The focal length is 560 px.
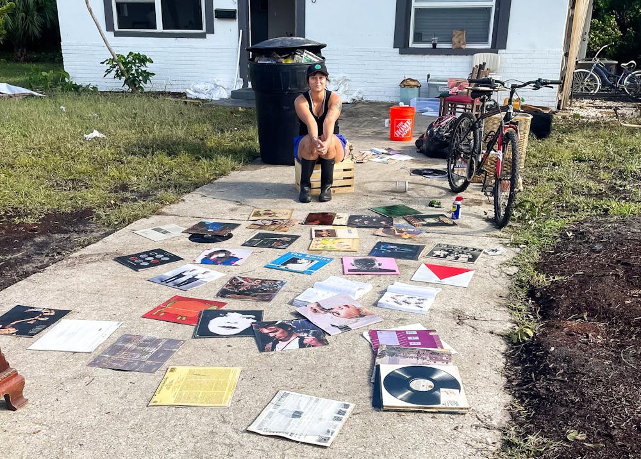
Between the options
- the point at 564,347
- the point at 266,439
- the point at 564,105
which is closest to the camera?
the point at 266,439

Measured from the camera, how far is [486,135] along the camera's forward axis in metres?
5.68

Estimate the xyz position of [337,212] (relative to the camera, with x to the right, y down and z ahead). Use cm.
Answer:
(16, -16, 520)

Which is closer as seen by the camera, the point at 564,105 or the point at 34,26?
the point at 564,105

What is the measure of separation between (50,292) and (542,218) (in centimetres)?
391

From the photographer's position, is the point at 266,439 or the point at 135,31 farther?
the point at 135,31

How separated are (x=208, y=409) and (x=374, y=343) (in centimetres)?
94

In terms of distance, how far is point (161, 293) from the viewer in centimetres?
358

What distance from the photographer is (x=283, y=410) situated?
247 centimetres

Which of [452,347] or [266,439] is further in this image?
[452,347]

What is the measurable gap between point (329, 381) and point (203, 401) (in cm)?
59

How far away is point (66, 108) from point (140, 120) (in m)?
2.02

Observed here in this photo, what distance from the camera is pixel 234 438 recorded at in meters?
2.31

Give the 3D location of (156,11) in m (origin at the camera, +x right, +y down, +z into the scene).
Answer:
(-3.68, -4.87, 12.62)

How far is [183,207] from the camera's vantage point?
212 inches

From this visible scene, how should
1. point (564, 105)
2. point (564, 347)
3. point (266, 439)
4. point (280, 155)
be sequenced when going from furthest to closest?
point (564, 105)
point (280, 155)
point (564, 347)
point (266, 439)

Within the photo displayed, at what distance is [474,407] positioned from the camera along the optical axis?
98.0 inches

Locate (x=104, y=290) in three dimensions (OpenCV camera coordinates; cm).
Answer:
(-138, 39, 360)

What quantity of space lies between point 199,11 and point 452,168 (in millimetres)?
8924

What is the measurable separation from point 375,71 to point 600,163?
5.86m

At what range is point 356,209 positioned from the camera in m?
5.28

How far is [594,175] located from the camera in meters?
6.35

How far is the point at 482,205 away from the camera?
5.39m
